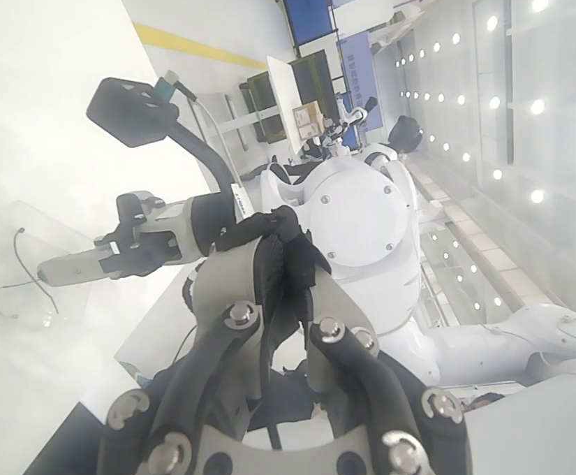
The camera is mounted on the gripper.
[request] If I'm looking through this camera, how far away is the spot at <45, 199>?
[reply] About 35.5 cm.
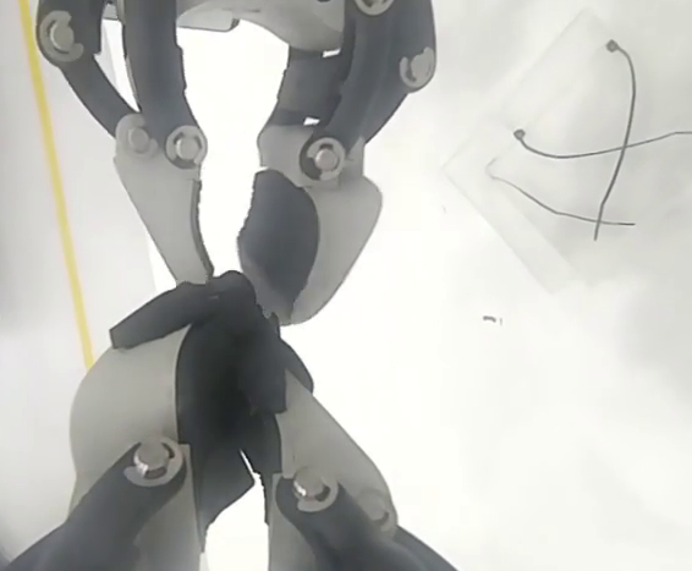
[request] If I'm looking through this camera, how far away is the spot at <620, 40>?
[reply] About 31.9 cm.
